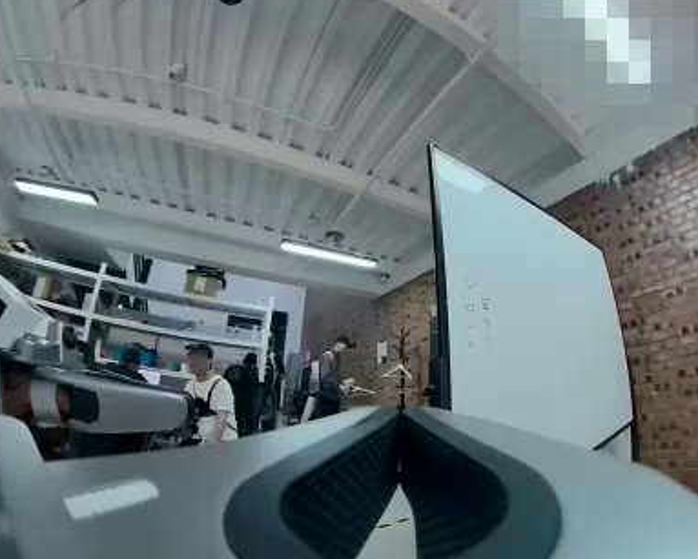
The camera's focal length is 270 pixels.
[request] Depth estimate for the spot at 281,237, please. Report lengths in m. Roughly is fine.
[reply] 3.0
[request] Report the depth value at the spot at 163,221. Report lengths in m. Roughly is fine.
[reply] 2.6
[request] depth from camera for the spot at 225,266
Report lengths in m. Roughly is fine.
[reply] 3.0
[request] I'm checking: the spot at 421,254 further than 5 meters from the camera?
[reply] No
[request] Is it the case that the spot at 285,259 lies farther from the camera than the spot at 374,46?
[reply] Yes
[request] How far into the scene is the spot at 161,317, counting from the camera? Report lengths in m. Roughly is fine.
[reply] 3.1
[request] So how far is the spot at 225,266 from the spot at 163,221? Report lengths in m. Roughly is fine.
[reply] 0.8
